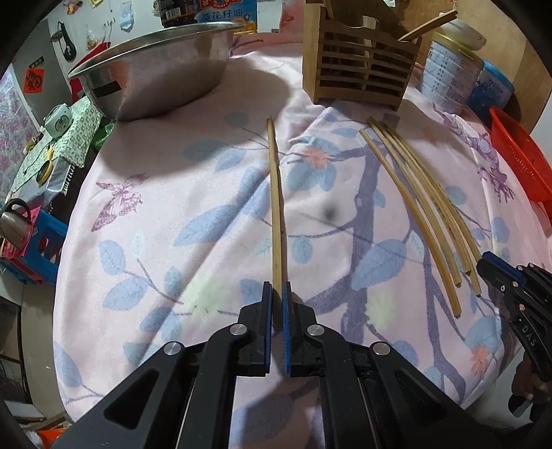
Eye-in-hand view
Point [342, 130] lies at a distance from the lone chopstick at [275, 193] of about 4.7 inches.
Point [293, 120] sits 8.3 inches from the camera.
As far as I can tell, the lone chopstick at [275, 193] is 6.4 inches from the camera.
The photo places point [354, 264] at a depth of 5.4 inches.
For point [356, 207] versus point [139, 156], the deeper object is point [139, 156].
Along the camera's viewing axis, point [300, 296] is 5.0 inches out.
